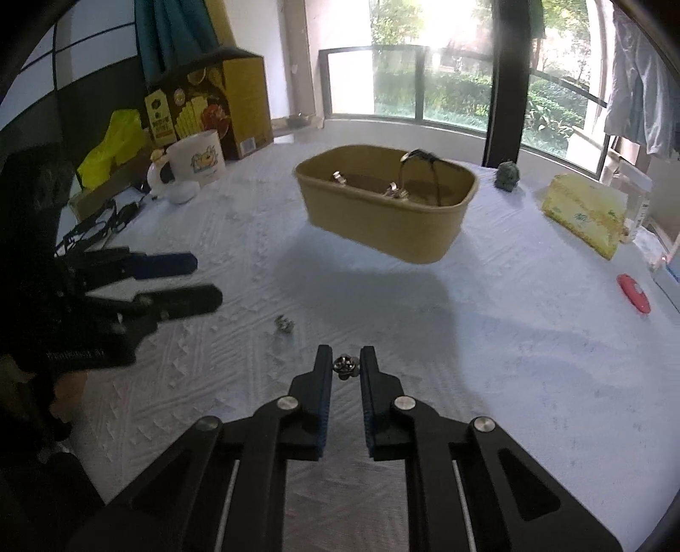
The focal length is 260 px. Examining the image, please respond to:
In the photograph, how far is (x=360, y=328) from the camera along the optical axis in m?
0.167

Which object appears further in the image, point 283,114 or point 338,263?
point 283,114

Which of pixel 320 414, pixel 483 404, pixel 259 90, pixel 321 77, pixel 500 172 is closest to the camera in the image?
pixel 320 414

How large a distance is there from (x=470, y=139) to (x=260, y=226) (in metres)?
1.793

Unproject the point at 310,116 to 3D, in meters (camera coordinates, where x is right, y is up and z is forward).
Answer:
(-0.147, 0.740, 0.966)

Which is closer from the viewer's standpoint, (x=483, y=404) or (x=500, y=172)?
(x=483, y=404)

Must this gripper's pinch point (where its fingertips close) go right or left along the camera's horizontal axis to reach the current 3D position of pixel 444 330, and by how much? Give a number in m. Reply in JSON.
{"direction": "right", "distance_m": 0.065}

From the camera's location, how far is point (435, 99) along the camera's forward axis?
1448mm

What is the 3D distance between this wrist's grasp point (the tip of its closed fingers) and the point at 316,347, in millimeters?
35

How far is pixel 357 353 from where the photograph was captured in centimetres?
15.4

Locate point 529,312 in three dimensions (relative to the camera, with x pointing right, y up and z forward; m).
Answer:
(0.140, -0.021, 0.159)

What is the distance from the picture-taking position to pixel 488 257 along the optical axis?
0.205 meters

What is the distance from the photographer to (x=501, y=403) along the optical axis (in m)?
0.118

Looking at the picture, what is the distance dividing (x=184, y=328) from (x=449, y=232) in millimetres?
220

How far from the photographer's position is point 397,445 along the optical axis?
0.063 m

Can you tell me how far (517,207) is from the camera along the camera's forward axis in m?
0.268

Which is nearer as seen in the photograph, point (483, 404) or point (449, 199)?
point (483, 404)

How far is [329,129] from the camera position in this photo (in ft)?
6.127

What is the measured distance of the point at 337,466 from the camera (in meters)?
0.107

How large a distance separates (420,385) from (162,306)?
0.479ft

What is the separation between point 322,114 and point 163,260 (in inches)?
84.95

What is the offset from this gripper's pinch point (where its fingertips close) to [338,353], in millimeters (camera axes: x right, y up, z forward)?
(-4, -5, 26)

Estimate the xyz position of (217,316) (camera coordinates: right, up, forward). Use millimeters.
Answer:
(-95, -24, 181)

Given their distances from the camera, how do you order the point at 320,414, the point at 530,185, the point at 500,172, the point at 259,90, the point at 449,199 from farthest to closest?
the point at 259,90
the point at 530,185
the point at 500,172
the point at 449,199
the point at 320,414

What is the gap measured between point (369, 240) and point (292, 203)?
0.125m

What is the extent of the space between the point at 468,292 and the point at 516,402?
9.0 cm

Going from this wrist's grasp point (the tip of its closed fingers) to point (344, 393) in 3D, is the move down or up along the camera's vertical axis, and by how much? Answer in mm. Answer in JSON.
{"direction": "down", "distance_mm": 24}
